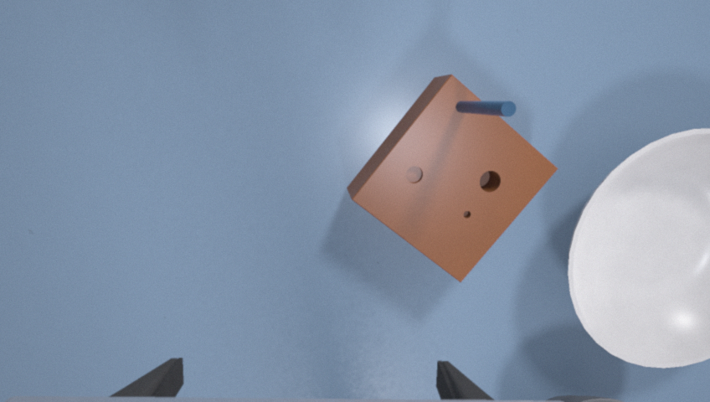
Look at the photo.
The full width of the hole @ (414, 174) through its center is 0.010 m.
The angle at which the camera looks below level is 76°.
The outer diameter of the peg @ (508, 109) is 0.006 m.
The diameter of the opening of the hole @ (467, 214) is 0.004 m.
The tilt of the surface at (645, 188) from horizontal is 2°.
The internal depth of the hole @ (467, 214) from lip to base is 0.005 m.
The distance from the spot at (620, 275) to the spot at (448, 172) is 0.160 m.
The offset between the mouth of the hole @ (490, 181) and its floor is 0.017 m.
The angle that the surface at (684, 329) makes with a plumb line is 41°.
